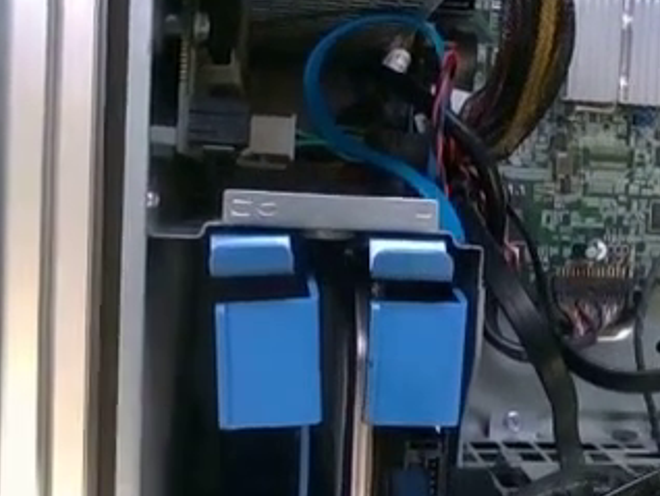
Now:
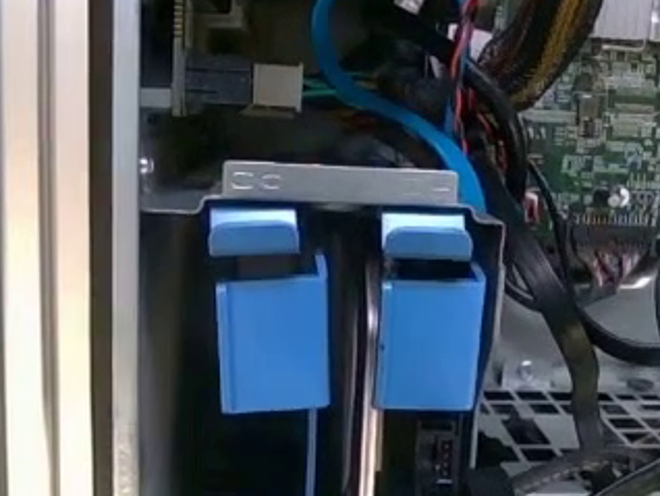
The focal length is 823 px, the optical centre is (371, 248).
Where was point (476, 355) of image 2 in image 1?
[460, 373]
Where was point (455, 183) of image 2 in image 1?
[436, 211]
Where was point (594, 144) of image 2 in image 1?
[571, 199]
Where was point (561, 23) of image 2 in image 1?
[533, 79]
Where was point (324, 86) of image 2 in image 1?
[316, 137]
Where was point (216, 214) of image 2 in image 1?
[217, 239]
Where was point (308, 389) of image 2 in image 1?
[301, 404]
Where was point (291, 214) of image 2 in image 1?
[286, 239]
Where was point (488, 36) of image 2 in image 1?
[467, 95]
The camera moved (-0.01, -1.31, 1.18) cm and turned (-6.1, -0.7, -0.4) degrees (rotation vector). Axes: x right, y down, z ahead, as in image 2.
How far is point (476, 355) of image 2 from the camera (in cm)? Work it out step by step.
Same point in image 1: (460, 373)
Lens distortion: small
Without the rotation = (460, 373) rotated by (6.1, 0.7, 0.4) degrees = (469, 285)
Parallax in y = 285 − 355 = -70 px
Pixels from centre = 285 − 248 = 37 px
Depth = (focal length × move down − pixels from centre × move ahead) ÷ parallax = (823 × (-1.31) − 37 × 1.18) ÷ (-70) = (-1078.13 − 43.66) ÷ (-70) = -1121.79 ÷ (-70) = 16.0 cm
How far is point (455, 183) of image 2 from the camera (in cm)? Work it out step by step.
Same point in image 1: (436, 211)
Lens distortion: small
Without the rotation = (436, 211) rotated by (6.1, 0.7, 0.4) degrees = (447, 123)
Parallax in y = 123 − 183 = -60 px
Pixels from centre = 123 − 248 = -125 px
Depth = (focal length × move down − pixels from centre × move ahead) ÷ parallax = (823 × (-1.31) − (-125) × 1.18) ÷ (-60) = (-1078.13 − (-147.5)) ÷ (-60) = -930.63 ÷ (-60) = 15.5 cm
